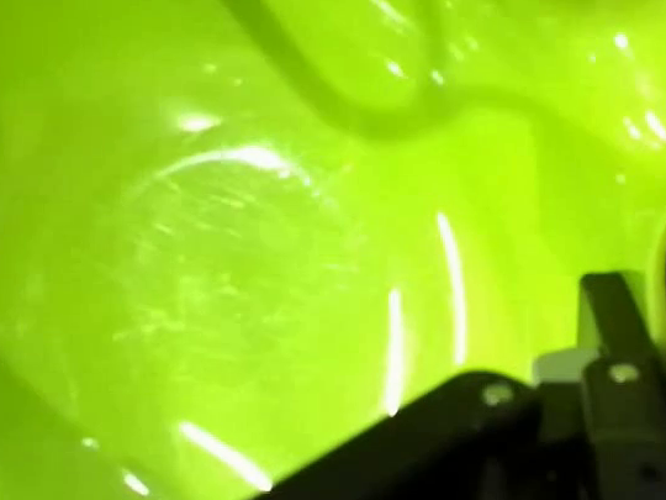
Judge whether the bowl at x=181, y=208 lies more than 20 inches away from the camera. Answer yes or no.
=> No
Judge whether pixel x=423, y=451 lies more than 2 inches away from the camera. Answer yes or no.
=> Yes
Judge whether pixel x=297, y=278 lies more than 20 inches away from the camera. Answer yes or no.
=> No
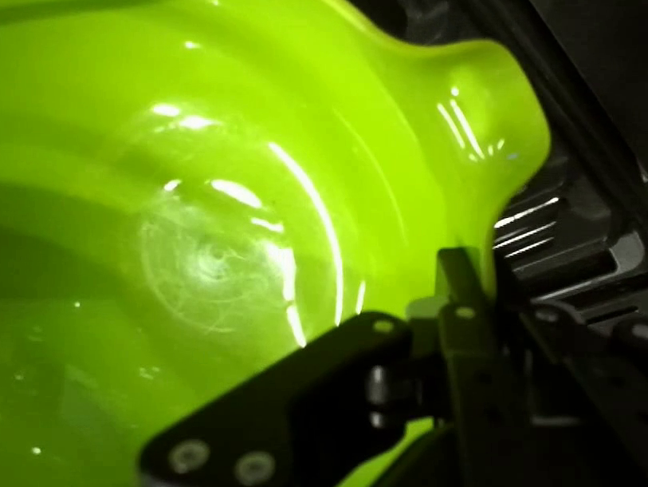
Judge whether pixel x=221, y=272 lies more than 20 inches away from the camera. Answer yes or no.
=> No
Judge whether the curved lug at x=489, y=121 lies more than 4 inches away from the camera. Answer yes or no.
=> Yes
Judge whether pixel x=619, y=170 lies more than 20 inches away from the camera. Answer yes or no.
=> No
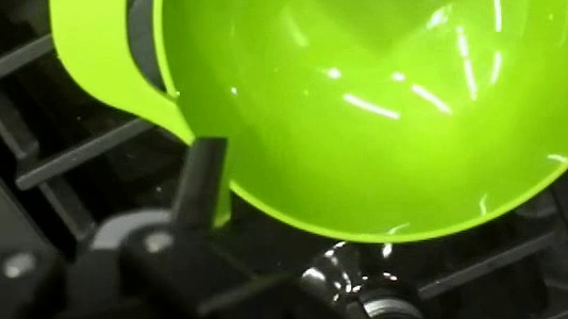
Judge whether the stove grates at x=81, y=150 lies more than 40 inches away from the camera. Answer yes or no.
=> No
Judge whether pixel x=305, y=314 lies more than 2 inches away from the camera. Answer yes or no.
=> Yes
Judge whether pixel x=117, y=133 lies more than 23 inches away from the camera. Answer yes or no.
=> No
